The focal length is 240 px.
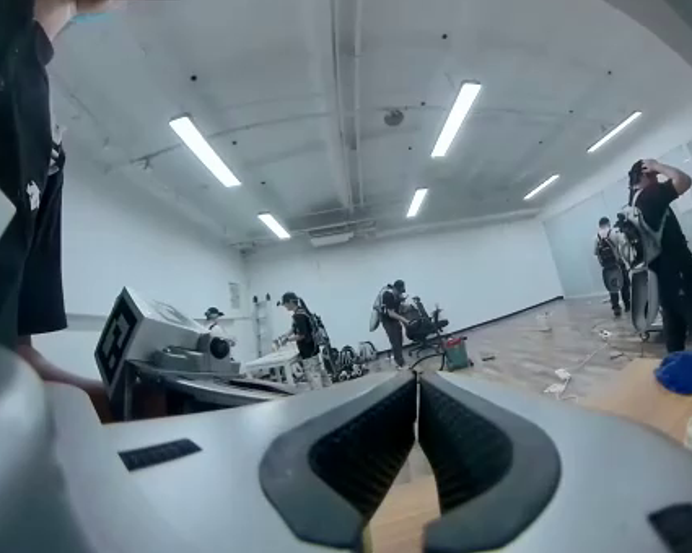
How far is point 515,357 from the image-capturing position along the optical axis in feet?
8.929

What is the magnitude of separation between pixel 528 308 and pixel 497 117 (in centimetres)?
470.9

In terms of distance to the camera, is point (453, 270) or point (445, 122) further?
point (453, 270)

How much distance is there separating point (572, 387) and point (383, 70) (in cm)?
377.8

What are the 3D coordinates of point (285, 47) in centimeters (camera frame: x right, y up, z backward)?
(-68.7, 201.7, -174.7)

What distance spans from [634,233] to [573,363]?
1.608 metres

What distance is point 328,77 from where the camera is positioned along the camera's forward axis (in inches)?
83.07

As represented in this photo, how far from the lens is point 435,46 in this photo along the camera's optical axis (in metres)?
1.874

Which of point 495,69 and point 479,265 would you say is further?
point 479,265

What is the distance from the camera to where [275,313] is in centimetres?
608.1

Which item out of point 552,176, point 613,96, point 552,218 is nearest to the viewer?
point 613,96

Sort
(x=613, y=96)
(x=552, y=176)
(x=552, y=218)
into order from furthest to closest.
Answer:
(x=552, y=218), (x=552, y=176), (x=613, y=96)

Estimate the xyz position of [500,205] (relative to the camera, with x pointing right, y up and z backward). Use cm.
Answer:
(390.0, 181.1, -525.4)

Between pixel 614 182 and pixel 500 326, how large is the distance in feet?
13.466

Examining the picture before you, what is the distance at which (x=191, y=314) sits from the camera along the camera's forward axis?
401.6 centimetres

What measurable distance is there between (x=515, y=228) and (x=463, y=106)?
4998 millimetres

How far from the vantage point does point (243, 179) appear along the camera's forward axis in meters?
3.737

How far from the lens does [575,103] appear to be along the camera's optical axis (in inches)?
93.00

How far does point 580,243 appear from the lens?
4.090 meters

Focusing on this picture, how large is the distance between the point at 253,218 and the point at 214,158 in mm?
2742

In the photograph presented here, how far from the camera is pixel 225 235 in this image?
503.8 centimetres

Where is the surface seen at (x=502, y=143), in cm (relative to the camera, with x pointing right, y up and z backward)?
(289.1, 257.5, -363.8)

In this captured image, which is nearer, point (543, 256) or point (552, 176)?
point (552, 176)
